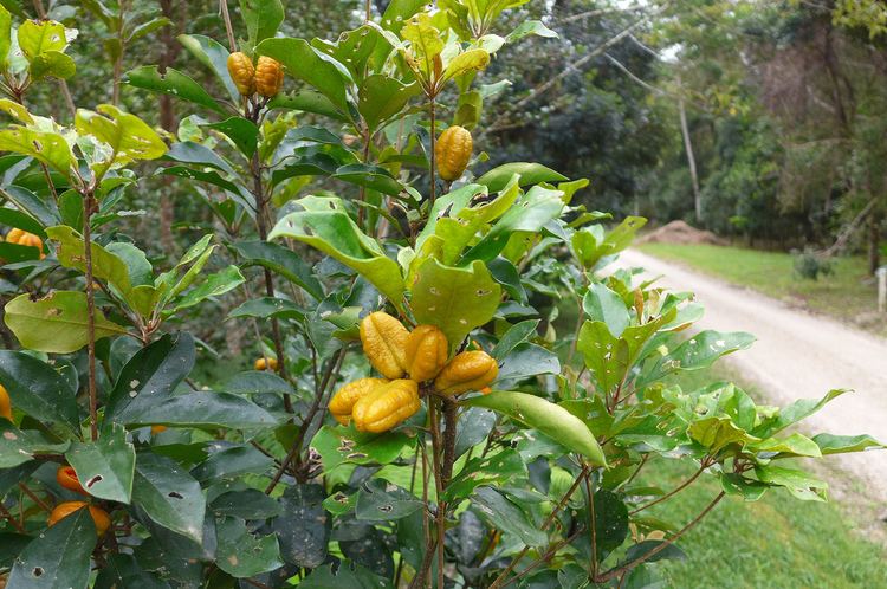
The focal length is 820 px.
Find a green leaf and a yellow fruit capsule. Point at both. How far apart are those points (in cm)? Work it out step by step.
Green leaf: at (205, 412), depth ~ 50.0 cm
Yellow fruit capsule: at (387, 407), depth ~ 43.2 cm
Gap in the image plane ~ 11.7 cm
Depth gap = 50.0 - 43.2 = 6.8 cm
Total distance = sqrt(gap in the image plane**2 + depth gap**2) = sqrt(11.7**2 + 6.8**2) = 13.5 cm
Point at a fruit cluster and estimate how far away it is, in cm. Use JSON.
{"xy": [406, 374], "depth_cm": 45.4}
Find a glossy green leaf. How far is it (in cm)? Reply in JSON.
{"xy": [544, 420], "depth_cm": 43.2}
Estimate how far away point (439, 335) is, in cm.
43.4
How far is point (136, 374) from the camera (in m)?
0.513
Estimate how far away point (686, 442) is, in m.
0.555
